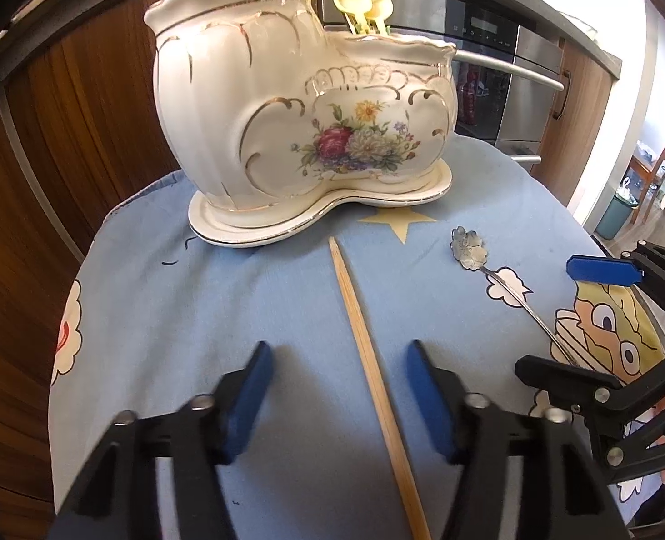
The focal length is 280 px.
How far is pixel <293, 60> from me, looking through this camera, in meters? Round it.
approximately 0.09 meters

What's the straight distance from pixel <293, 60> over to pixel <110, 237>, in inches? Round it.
approximately 7 inches

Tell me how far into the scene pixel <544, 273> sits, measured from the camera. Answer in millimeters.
approximately 150 millimeters

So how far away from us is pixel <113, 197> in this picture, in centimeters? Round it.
approximately 32 centimeters

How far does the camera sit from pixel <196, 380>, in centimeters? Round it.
approximately 11 centimeters

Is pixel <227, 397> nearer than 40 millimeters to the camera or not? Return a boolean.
false

